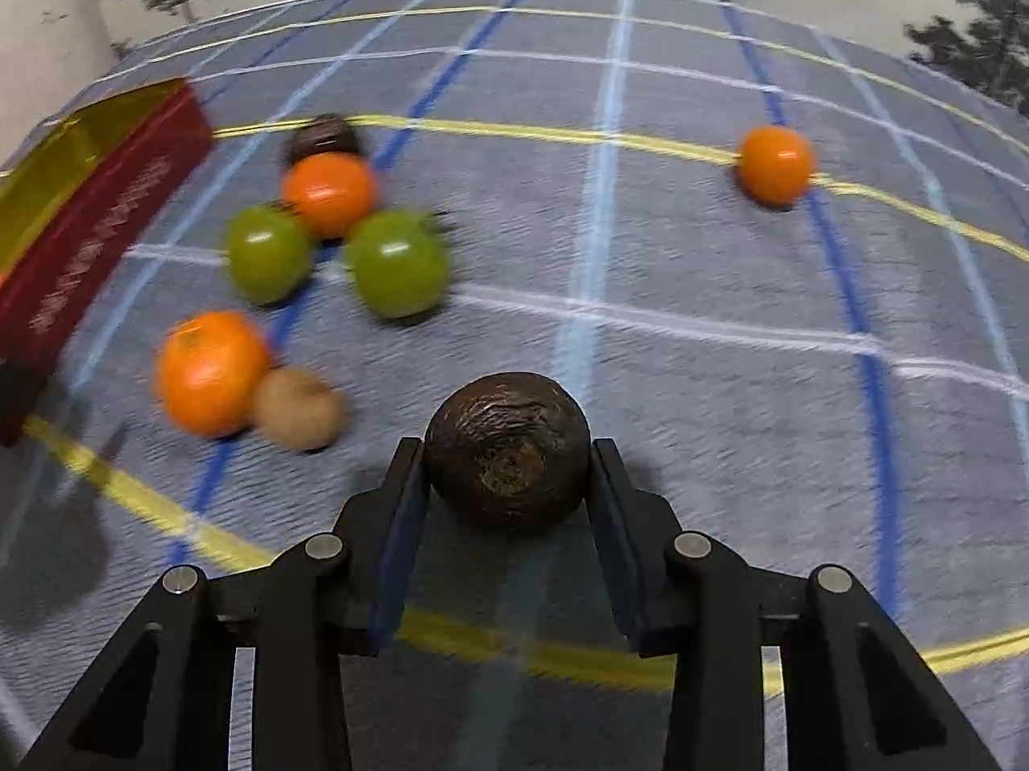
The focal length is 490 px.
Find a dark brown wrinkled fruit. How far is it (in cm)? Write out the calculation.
Location: (507, 453)
Opposite edges: (425, 454), (589, 454)
Span in the image = 589 − 425 = 164 px
Physical span ≈ 3.7 cm
Depth = focal length × physical span / span in the image = 490 × 3.7 / 164 = 11.1 cm
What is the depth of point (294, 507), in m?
0.13
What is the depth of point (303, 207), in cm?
17.4
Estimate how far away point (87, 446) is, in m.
0.14
